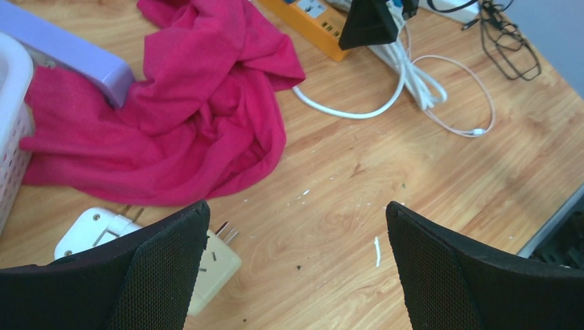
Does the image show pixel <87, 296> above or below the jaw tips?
Below.

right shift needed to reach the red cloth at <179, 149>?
No.

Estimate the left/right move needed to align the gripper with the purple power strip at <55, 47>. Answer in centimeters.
22.9 left

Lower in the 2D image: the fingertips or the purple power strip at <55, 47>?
The fingertips.

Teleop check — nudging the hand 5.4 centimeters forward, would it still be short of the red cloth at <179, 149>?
Yes.

